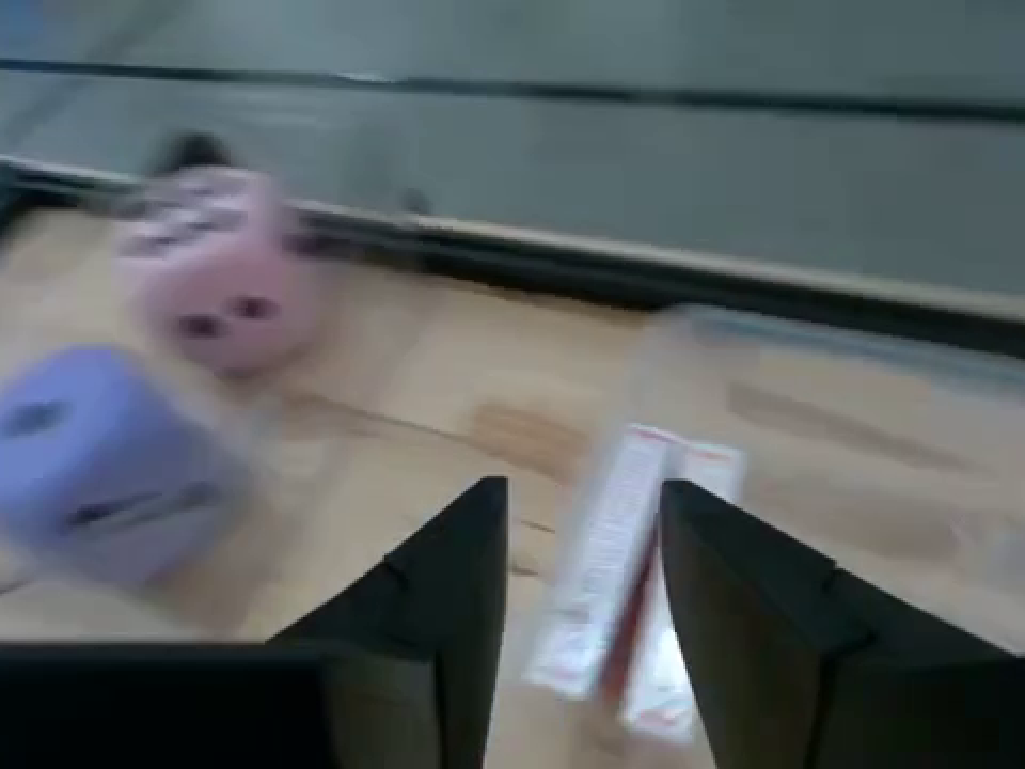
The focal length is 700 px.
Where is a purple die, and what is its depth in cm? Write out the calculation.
Position in the image: (90, 477)
Endpoints: (2, 389), (178, 560)
Span in the image = sqrt((178 - 2)^2 + (560 - 389)^2) = 245 px
True span ≈ 10.4 cm
Distance = focal length * true span / span in the image = 700 * 10.4 / 245 = 29.7 cm
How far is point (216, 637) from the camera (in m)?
0.302
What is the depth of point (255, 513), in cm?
33.5
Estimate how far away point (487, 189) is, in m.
1.732
